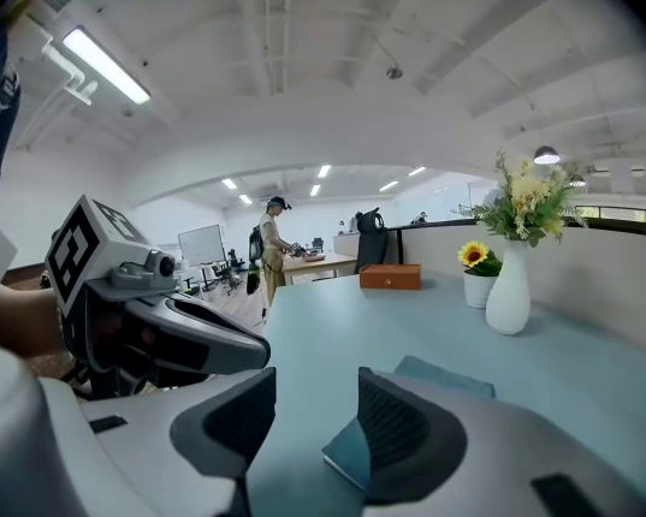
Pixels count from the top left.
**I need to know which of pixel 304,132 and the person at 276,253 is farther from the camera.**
pixel 304,132

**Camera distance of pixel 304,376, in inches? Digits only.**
10.7

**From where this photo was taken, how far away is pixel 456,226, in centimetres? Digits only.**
68.6

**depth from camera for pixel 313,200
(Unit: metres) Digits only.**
5.554

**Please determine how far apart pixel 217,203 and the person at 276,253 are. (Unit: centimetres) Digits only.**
462.9

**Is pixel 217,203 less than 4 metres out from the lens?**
no

